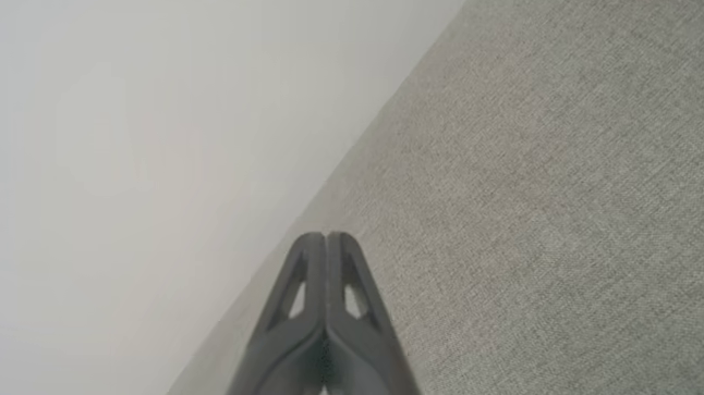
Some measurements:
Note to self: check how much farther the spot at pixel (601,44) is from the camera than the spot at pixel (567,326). Estimated 3.7 cm.
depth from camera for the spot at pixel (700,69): 18.2 cm from the camera.
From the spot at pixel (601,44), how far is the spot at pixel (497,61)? My estimate is 6.9 cm.
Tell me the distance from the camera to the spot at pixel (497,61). I'd estimate 28.9 cm.
